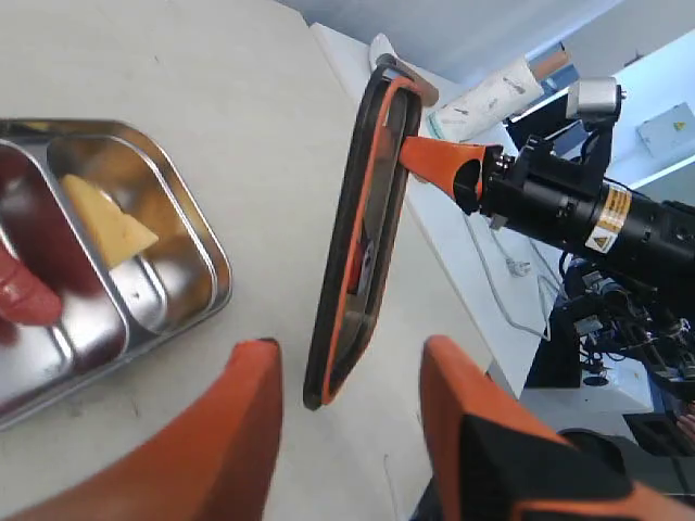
Prompt: What is the Euclidean distance between the spot at (52, 18) and the spot at (485, 445) (mm)?
Response: 526

Prompt: Can you tell me whether the spot at (543, 234) or the spot at (224, 148) is closer to the camera?
Response: spot at (543, 234)

Prompt: Report the depth value at the spot at (358, 71). Answer in mm.
Response: 1059

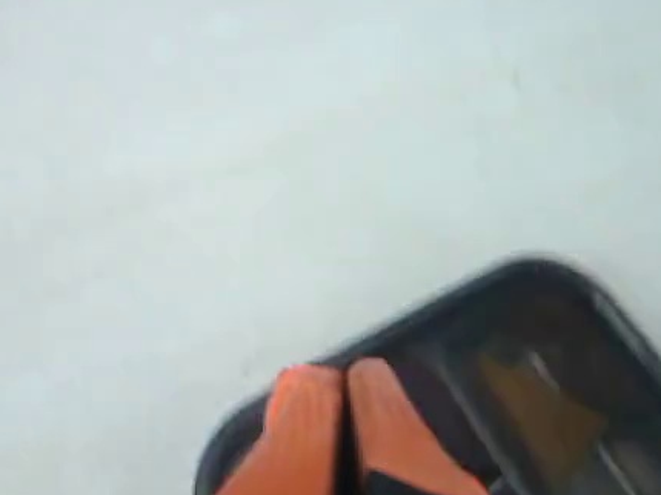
Prompt: What is the Euclidean distance between the spot at (651, 103) and the spot at (237, 136) (mm)?
Response: 310

Prompt: Can you tell me whether the spot at (651, 103) or the spot at (242, 176) is closer to the camera?
Response: spot at (242, 176)

Prompt: Report the depth value at the spot at (360, 108). Answer in mm.
Response: 495

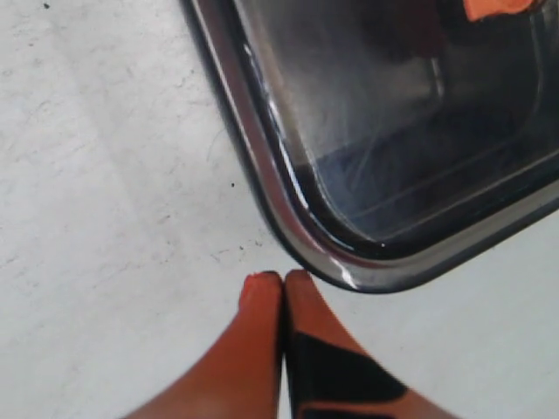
Prompt: What is the Euclidean distance between the spot at (25, 190) and the spot at (439, 294) (mm)?
Response: 195

Prompt: Can you tell me whether the spot at (340, 135) or the spot at (439, 294) is closer to the camera?
Response: spot at (340, 135)

Prompt: Report the depth value at the spot at (93, 339). Answer in mm.
Response: 168

